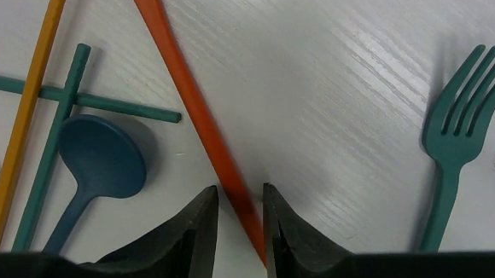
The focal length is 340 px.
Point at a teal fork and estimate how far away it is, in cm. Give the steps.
Pixel: (457, 120)
Opposite edges: (423, 128), (478, 153)
Size in pixels = √((478 - 423)² + (153 - 128)²) = 60 px
True size ≈ 2.3 cm
Distance = focal length · true size / size in pixels = 340 · 2.3 / 60 = 13.0 cm
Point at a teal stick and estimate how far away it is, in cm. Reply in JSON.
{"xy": [32, 210], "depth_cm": 16.1}
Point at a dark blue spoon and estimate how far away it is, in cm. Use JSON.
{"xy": [102, 158], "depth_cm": 14.0}
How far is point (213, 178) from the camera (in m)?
0.15
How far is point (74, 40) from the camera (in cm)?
13.2
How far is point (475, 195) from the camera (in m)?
0.14
